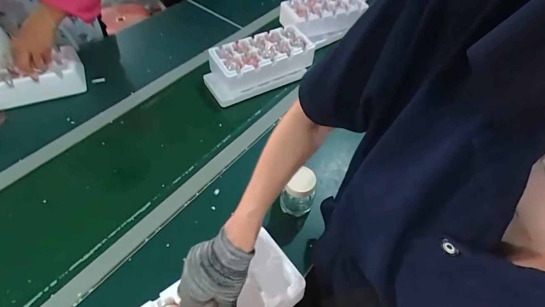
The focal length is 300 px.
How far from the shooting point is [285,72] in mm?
924

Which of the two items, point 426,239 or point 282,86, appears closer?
point 426,239

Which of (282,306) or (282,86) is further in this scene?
(282,86)

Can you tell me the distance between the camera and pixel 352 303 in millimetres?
420

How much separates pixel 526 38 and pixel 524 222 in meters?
0.107

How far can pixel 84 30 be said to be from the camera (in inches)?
37.90

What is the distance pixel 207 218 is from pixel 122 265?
0.603 feet

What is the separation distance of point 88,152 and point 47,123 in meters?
0.119

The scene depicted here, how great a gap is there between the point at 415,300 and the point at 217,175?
542mm

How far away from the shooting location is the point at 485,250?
0.622ft

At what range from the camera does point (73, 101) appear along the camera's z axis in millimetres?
817

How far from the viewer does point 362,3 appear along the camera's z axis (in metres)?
1.026

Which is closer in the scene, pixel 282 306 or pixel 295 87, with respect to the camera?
pixel 282 306

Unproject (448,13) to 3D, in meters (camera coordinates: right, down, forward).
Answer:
(0.122, -0.097, 0.203)

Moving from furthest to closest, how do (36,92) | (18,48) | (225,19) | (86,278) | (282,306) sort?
(225,19)
(36,92)
(18,48)
(86,278)
(282,306)

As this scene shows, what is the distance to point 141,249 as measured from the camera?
60.9cm

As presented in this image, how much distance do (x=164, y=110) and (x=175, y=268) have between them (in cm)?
45.6

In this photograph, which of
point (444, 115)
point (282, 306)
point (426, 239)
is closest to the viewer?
point (444, 115)

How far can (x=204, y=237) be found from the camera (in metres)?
0.640

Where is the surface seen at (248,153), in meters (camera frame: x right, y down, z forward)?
(-0.063, -0.001, 0.781)

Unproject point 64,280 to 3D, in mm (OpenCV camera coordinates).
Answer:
(-387, 235, 565)

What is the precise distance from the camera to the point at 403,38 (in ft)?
0.741

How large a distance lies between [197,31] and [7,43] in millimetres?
635
